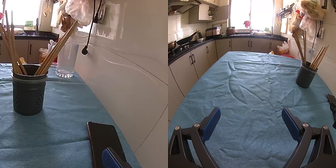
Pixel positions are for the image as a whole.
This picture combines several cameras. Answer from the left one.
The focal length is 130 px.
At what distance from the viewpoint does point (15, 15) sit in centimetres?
159.0

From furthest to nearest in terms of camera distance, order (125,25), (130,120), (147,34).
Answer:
(125,25), (130,120), (147,34)

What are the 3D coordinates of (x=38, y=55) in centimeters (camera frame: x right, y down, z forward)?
(-52.2, -35.1, 144.3)

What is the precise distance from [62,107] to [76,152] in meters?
0.145

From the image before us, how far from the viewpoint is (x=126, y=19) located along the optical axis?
470mm

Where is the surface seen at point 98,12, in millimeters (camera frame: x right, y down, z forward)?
(103, -394, 630)

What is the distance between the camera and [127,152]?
24.7cm

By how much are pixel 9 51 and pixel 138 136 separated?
45.0cm

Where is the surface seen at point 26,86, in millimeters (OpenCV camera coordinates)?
(-112, 3, 236)

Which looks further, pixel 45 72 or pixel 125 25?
pixel 125 25

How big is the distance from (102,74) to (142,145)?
37.5 cm

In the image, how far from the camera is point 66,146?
218 mm

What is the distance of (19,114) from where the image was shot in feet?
0.858

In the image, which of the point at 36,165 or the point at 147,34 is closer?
the point at 36,165

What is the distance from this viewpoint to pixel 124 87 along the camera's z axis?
0.488m

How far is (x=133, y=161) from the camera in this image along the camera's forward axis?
0.225 m

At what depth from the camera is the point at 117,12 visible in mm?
512

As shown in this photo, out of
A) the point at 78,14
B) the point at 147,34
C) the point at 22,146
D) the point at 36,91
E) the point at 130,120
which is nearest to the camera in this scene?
the point at 22,146

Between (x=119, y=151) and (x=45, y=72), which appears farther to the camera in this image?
(x=45, y=72)

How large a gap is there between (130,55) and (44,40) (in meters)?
1.190

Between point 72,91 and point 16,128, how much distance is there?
240 mm

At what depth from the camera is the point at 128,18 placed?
45.9cm

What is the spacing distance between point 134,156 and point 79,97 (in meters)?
0.244
